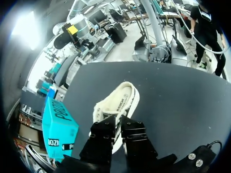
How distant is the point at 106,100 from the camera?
23.0 centimetres

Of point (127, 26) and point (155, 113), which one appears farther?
point (127, 26)

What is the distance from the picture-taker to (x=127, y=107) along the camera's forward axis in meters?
0.179

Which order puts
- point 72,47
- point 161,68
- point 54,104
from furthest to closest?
point 72,47, point 54,104, point 161,68

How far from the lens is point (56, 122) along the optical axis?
231 mm

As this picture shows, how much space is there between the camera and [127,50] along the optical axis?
5.185 ft

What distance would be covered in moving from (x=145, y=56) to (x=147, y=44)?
0.224 m

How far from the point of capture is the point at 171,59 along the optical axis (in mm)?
804

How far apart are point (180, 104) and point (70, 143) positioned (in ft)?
1.731

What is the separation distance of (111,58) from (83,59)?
1.697 metres

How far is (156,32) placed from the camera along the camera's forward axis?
0.631 meters

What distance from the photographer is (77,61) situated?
117.7 cm

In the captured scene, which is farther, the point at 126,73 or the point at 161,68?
the point at 126,73

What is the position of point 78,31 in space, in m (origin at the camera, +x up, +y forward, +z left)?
(0.360, 0.333, 0.244)

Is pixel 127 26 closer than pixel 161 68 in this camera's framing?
No

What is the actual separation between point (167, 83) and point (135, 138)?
0.739 feet

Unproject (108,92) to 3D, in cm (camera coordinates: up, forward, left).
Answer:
(-1.7, 33.4, 4.0)

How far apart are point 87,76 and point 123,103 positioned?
1.179 feet

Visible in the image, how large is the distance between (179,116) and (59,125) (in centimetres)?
45.5

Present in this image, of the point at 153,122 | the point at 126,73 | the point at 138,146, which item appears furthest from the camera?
the point at 126,73

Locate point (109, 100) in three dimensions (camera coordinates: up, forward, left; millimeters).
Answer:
(-38, 237, 25)

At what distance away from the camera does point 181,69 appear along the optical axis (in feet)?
0.676

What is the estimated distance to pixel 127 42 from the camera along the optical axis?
1.757 meters
